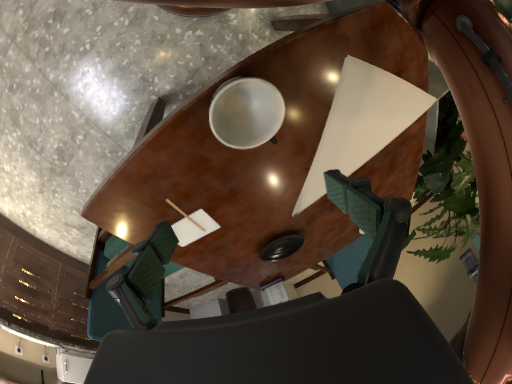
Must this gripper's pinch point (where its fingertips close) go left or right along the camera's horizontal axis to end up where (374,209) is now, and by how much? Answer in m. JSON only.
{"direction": "right", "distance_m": 0.070}

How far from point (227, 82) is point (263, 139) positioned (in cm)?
9.7

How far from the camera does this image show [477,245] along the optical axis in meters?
0.246

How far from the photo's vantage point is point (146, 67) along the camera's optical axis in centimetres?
74.8

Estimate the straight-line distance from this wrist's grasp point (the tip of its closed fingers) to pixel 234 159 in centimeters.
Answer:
22.0

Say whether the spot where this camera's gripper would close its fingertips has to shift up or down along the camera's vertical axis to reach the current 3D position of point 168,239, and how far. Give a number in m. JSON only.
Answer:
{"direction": "down", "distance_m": 0.025}

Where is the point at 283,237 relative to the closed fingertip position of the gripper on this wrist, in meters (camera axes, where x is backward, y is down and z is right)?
(-0.431, 0.122, 0.090)

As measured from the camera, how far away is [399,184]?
66.2cm

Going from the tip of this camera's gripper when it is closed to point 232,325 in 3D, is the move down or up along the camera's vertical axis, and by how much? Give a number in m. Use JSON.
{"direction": "down", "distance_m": 0.018}

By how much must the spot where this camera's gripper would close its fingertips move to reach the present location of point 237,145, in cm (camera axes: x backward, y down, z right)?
(-11.1, -8.0, -1.8)

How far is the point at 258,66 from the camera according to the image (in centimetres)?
26.7

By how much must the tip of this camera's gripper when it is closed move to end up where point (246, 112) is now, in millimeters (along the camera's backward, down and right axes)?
(-139, -141, -7)

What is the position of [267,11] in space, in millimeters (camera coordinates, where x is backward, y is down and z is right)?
(-718, -871, 55)

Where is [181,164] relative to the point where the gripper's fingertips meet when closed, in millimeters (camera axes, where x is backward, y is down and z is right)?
(-176, -63, -125)

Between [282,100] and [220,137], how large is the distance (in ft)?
0.314

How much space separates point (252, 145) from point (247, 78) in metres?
0.098

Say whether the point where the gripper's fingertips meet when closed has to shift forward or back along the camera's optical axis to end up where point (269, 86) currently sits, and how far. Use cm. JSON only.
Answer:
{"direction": "forward", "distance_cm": 6.9}

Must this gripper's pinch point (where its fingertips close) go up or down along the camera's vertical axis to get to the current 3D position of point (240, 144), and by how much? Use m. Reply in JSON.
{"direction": "up", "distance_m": 0.082}

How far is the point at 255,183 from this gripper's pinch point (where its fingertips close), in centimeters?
26.5

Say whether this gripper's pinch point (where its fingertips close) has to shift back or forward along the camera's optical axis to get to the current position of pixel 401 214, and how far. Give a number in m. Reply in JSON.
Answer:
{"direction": "back", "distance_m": 0.087}
